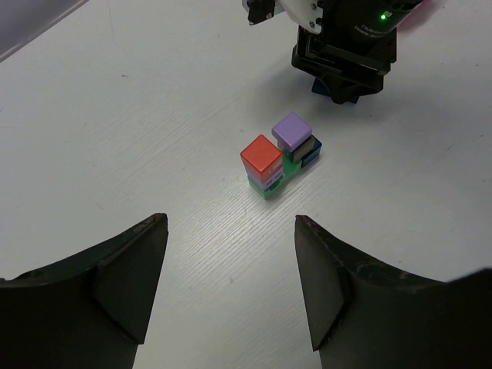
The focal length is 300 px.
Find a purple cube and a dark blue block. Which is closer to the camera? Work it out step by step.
Purple cube: at (290, 131), depth ≈ 30.8 cm
Dark blue block: at (313, 154), depth ≈ 35.1 cm
Comparison: 30.8 < 35.1
Answer: purple cube
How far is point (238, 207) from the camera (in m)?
0.368
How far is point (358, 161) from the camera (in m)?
0.366
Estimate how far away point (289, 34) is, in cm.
42.8
